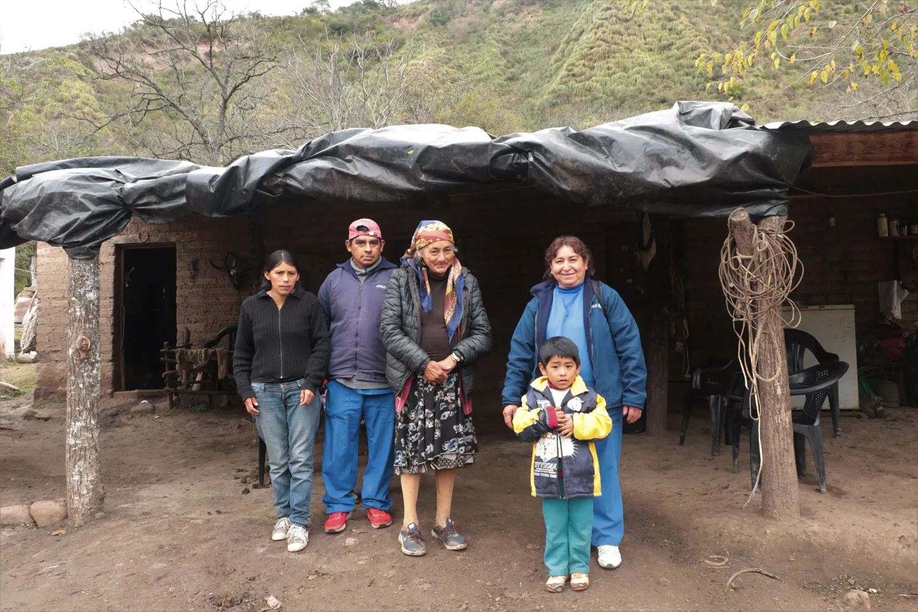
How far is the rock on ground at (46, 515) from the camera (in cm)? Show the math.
Edges: (29, 513), (67, 513)
Real size: about 25.6 cm
Apparent size = 67 - 29 = 38 px
Focal length: about 620 px
Depth = focal length * real size / apparent size = 620 * 25.6 / 38 = 417.7 cm
